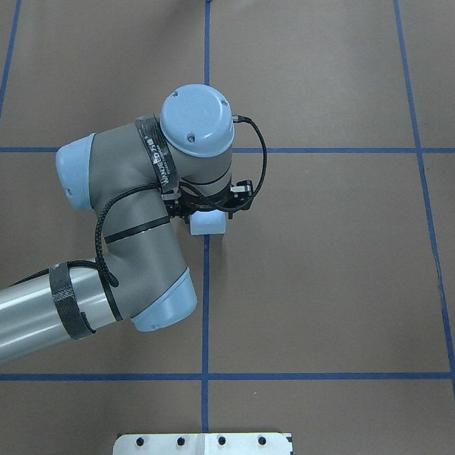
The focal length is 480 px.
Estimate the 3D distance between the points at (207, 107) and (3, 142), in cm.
56.4
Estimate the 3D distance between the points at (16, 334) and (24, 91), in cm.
61.1
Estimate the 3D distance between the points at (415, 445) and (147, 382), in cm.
42.1
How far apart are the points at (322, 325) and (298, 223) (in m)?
0.179
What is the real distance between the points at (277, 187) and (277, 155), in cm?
6.5
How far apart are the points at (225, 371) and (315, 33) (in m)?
0.691
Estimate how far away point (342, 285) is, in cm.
81.5
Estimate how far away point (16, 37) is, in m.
0.982
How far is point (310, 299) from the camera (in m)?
0.801
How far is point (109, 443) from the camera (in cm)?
71.8
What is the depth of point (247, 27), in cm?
100.5
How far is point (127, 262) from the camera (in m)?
0.500
